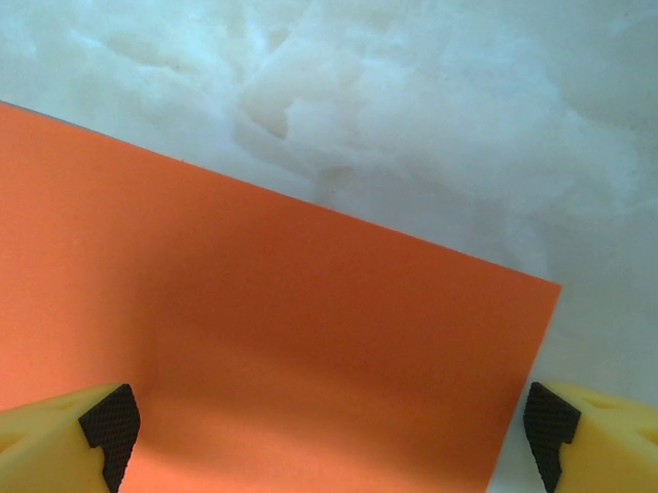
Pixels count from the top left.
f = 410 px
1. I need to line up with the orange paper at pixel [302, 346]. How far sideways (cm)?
Left 0.7 cm.
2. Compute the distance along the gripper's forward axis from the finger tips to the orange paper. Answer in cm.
0.9 cm.
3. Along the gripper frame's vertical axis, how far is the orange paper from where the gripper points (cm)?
Up 0.9 cm.
